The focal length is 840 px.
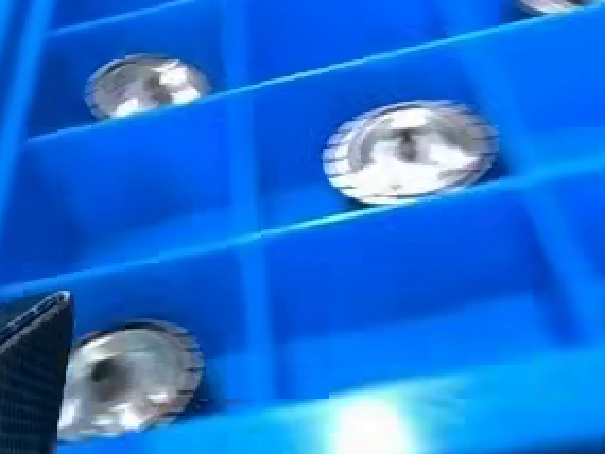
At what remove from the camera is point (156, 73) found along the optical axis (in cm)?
21.7

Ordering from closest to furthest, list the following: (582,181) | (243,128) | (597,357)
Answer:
(597,357), (582,181), (243,128)

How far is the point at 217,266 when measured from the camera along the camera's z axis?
160mm

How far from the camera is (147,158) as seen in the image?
19.5cm

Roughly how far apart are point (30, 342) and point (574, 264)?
0.316ft

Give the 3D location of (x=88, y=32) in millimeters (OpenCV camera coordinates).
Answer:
(-56, -51, 219)

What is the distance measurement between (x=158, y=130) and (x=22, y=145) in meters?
0.031

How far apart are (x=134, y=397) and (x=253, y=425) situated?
0.146ft

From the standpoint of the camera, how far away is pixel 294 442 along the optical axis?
0.112 meters

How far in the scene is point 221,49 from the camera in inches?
8.72

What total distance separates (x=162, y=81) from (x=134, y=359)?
0.282 ft

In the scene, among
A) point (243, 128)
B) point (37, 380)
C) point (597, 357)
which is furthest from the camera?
point (243, 128)

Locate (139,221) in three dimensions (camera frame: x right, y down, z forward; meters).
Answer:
(-0.040, -0.001, 0.204)

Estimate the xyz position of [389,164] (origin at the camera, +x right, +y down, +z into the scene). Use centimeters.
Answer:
(1.8, -1.3, 17.8)

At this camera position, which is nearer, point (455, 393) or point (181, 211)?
point (455, 393)

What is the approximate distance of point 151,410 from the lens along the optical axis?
15.0 cm

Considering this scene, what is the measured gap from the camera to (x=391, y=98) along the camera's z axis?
193mm

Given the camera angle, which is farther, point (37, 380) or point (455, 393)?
point (455, 393)

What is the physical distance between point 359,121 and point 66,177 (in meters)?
0.070

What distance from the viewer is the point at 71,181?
0.197 metres

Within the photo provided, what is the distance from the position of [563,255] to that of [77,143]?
108 mm

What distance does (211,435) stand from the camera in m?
0.115
